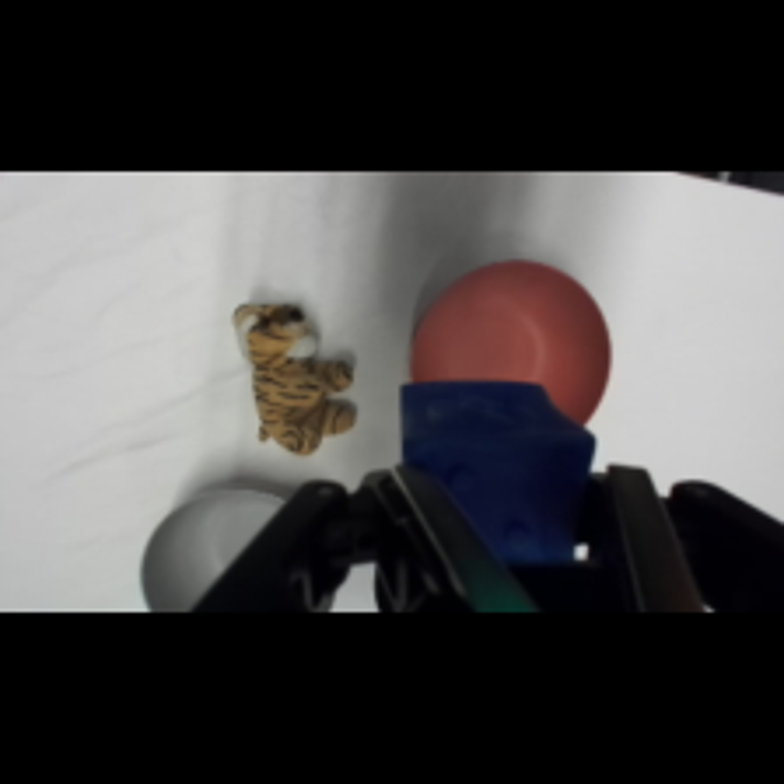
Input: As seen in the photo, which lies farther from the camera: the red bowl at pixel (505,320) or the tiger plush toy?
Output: the red bowl
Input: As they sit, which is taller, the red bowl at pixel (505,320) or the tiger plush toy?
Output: the tiger plush toy
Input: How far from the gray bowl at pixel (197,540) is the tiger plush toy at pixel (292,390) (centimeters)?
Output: roughly 20.4 cm
